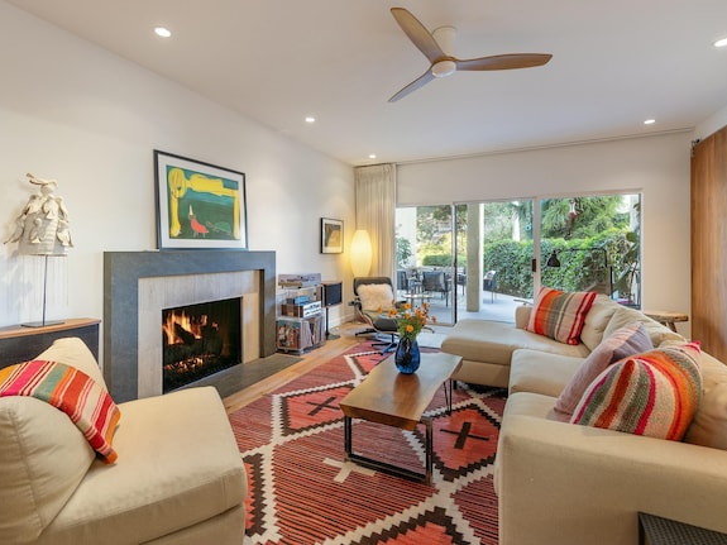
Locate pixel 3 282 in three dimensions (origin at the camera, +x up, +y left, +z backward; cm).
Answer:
(-6, 223, -217)

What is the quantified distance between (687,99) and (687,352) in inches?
146

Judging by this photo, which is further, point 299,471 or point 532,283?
point 532,283

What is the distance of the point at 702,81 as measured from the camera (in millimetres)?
3266

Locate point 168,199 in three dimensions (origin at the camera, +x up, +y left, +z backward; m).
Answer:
(0.65, 1.73, -3.13)

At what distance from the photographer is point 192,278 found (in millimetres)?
3381

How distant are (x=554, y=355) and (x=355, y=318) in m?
3.90

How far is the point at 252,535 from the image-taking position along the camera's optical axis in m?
1.57

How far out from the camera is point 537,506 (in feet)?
3.81

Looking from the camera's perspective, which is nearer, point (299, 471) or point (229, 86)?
point (299, 471)

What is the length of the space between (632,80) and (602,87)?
0.75 ft

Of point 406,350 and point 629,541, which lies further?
point 406,350

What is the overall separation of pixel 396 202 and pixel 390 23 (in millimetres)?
3858

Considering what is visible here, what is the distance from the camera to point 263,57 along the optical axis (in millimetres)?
2808

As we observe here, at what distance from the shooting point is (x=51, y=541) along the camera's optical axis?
1055 mm

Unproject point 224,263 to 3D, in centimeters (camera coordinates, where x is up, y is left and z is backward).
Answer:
(9, 143, -362)

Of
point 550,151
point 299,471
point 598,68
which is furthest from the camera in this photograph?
point 550,151

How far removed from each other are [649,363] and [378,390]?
1.38 metres

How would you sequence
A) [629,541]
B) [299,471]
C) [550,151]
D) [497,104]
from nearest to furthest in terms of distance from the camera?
[629,541] → [299,471] → [497,104] → [550,151]

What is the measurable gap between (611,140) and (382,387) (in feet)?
16.0

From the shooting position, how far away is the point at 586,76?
10.3ft

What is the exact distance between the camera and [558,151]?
513cm

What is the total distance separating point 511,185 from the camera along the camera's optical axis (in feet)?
17.7
